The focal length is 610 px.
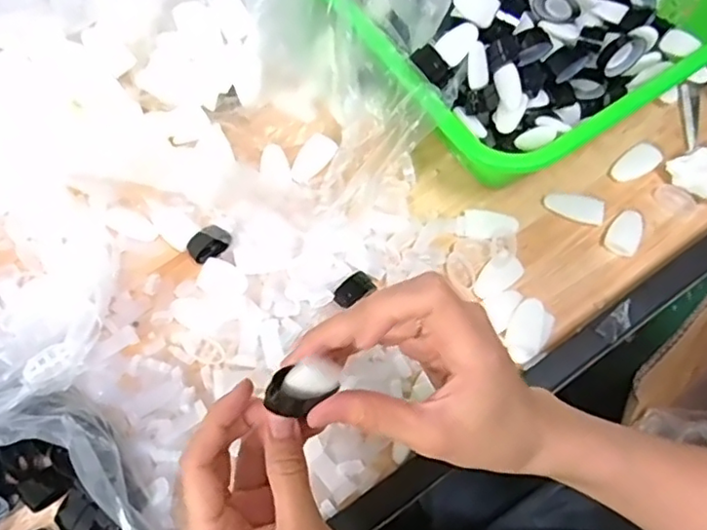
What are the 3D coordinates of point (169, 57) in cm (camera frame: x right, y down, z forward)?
(-15.7, -17.6, 50.7)

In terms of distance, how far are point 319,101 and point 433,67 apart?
12.9cm

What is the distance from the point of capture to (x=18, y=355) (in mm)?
384

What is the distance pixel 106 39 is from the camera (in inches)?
19.62

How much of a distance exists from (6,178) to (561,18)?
46.8 centimetres

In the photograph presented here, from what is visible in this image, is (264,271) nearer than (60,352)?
No

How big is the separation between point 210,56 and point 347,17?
120 mm

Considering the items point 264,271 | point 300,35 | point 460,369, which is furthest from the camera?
point 300,35

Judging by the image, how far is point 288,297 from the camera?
45.1cm

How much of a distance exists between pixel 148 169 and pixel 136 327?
147 millimetres

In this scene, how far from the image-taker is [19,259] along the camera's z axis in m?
0.474

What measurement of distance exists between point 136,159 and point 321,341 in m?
0.321

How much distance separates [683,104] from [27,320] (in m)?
0.579

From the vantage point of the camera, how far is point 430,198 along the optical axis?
1.702 ft

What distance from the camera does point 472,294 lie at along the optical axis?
0.467 metres

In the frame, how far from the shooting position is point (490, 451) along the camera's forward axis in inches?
11.39

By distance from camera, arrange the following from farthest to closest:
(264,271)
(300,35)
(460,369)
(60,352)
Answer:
1. (300,35)
2. (264,271)
3. (60,352)
4. (460,369)

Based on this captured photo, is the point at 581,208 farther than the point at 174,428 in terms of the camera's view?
Yes

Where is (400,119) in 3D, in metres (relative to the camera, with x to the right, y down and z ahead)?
(0.035, -0.109, 0.458)

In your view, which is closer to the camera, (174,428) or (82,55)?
(174,428)

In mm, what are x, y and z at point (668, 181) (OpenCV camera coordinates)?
(259, -69, 520)

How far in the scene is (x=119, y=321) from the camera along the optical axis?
453 millimetres

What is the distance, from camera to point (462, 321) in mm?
254
